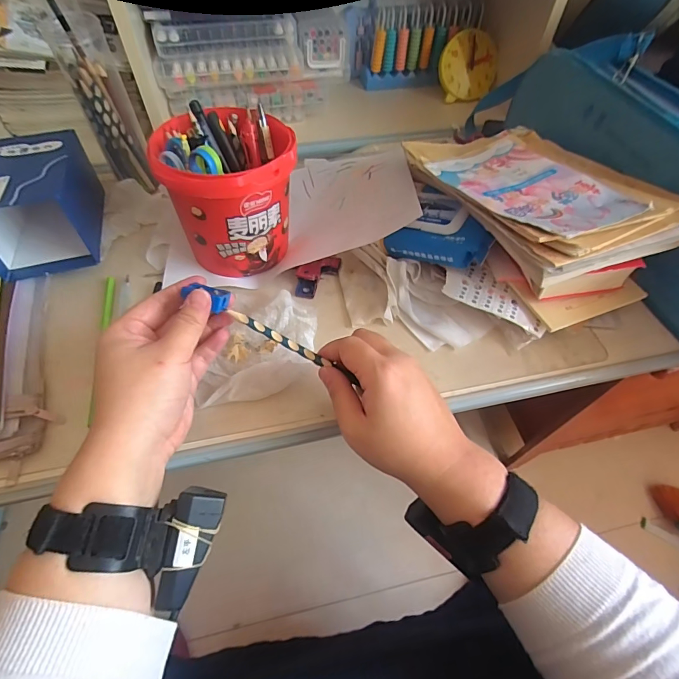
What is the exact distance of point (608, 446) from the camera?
939 mm

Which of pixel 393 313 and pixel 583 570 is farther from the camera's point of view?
pixel 393 313

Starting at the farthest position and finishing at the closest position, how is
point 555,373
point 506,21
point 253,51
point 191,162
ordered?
point 506,21 → point 253,51 → point 555,373 → point 191,162

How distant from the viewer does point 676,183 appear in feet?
1.252

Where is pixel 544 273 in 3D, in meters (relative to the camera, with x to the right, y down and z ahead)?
(0.165, -0.053, 0.324)

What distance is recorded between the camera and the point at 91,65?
39.9 centimetres

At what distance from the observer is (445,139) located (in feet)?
2.004

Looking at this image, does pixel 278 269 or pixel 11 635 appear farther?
pixel 278 269

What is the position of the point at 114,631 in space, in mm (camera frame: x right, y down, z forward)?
(-123, 160, 219)

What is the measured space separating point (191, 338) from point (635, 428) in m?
0.901

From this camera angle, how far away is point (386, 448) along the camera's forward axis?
26.9 centimetres

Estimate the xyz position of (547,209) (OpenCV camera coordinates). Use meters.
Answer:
(0.185, -0.116, 0.358)

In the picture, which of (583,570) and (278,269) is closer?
(583,570)

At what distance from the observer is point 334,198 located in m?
0.505

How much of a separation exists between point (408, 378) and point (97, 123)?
1.444 feet

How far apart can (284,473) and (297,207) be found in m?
0.545

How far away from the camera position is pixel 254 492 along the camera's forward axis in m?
0.806

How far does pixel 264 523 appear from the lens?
796 millimetres

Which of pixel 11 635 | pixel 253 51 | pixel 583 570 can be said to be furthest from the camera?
pixel 253 51

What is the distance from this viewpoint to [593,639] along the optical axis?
0.754 feet

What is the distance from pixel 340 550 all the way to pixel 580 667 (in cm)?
63.3

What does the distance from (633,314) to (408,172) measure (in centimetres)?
29.2

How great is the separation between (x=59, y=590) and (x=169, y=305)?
18.8cm
